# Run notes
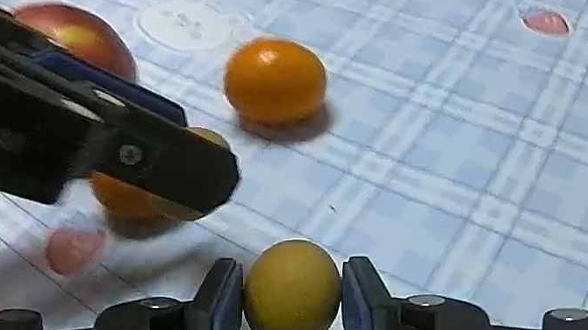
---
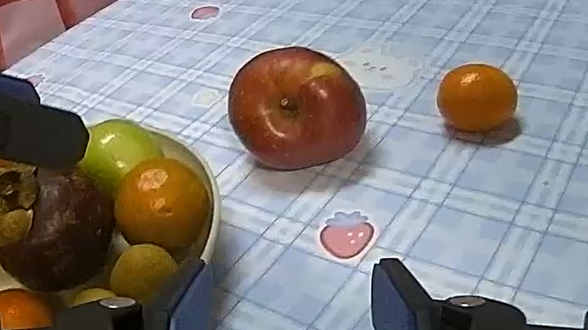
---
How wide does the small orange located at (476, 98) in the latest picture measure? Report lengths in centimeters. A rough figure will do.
About 4 centimetres

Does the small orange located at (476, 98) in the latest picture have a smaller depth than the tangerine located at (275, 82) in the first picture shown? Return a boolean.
False

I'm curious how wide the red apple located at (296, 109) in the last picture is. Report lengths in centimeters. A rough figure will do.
About 7 centimetres

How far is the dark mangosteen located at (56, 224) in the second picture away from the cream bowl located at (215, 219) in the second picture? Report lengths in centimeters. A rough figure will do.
About 7 centimetres

